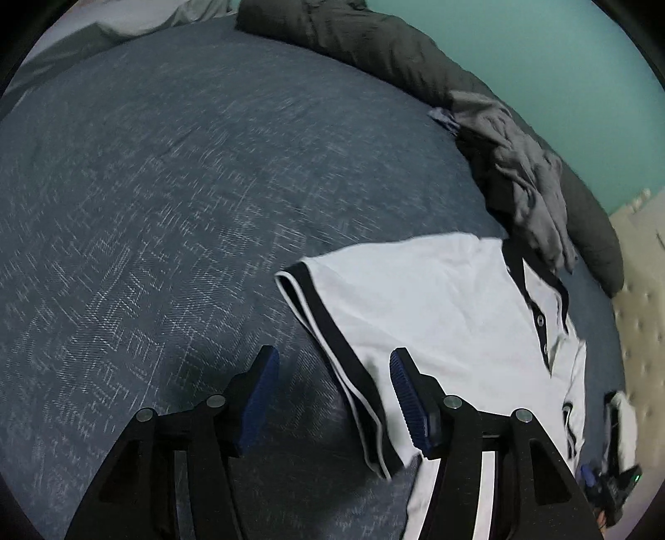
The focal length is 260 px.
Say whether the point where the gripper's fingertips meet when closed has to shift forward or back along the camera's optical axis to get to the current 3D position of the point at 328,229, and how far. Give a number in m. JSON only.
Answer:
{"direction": "forward", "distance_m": 0.076}

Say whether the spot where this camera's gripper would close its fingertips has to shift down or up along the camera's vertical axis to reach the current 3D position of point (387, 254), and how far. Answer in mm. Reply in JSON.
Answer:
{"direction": "up", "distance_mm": 59}

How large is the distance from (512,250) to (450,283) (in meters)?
0.179

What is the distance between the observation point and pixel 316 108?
11.15 inches

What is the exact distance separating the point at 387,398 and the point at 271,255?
12.5 centimetres

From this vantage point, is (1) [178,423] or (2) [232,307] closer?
(1) [178,423]

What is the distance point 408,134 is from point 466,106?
21.7 centimetres

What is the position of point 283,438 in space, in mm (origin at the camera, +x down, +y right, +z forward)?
(90, -30, 128)

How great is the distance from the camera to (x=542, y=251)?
12.77 inches

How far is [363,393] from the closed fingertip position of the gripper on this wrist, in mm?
40

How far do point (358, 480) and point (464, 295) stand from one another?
195 mm

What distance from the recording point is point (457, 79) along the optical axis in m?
0.394

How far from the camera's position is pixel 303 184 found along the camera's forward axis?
0.217 m

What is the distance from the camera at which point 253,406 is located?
0.076 m

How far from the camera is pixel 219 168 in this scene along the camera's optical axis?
188 mm

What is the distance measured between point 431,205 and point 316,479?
0.296 meters

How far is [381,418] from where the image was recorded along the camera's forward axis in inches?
5.63

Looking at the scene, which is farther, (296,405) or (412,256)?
(412,256)

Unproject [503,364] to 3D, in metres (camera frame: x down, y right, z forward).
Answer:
(0.088, 0.182, 0.223)

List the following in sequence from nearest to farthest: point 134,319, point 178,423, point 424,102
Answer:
1. point 178,423
2. point 134,319
3. point 424,102

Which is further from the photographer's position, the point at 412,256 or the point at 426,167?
the point at 426,167

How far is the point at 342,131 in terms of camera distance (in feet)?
0.916

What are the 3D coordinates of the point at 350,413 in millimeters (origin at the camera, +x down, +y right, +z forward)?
(84, 11, 150)

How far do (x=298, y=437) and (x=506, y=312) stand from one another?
0.267 meters

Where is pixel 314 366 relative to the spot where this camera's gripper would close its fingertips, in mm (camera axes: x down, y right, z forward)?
(17, -12, 25)

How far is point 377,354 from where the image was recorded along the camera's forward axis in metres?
0.166

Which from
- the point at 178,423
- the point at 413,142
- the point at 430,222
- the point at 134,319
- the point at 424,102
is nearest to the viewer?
the point at 178,423
